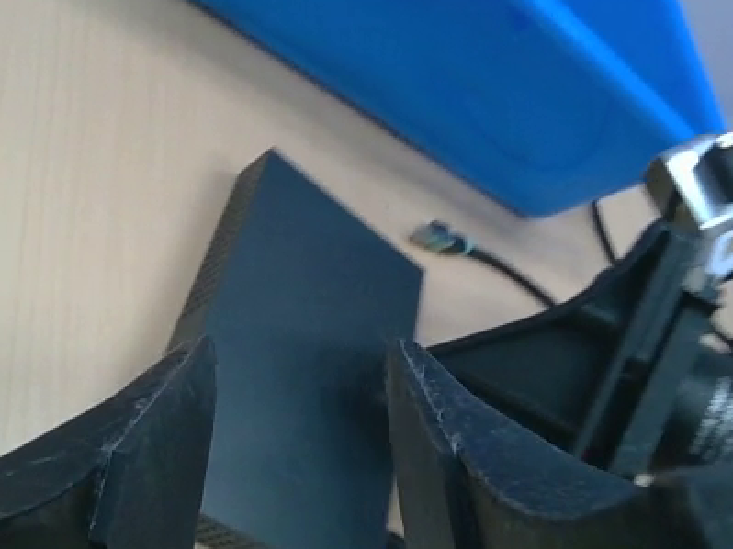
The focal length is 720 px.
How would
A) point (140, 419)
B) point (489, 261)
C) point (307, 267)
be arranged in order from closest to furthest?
point (140, 419) → point (307, 267) → point (489, 261)

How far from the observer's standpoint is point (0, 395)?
8.30 inches

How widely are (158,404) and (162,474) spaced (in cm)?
1.1

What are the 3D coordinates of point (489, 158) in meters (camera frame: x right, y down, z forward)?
(0.073, -0.070, 0.437)

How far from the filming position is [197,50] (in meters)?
0.339

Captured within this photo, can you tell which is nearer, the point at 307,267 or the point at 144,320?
the point at 144,320

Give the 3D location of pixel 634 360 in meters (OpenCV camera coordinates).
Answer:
(0.087, 0.028, 0.237)

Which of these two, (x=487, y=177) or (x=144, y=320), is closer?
(x=144, y=320)

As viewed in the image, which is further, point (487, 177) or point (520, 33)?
point (487, 177)

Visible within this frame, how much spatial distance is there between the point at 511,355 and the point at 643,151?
21.3cm

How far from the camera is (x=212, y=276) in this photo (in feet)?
0.887

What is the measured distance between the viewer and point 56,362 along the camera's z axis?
228 millimetres

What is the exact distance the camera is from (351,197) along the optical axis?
375 millimetres

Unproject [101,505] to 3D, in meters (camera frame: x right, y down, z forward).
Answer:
(-0.029, 0.026, 0.078)

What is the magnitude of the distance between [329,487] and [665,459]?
12.2 centimetres

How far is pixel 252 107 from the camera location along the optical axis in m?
0.350

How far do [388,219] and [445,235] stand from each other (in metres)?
0.040

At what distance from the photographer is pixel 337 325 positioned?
0.959 feet

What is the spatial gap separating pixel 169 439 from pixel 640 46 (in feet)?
1.691

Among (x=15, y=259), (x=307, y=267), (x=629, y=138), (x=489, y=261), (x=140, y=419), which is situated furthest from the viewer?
(x=489, y=261)

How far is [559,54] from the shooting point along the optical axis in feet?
1.157

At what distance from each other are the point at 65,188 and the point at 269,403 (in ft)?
0.354

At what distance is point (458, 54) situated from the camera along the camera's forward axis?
36.1 cm
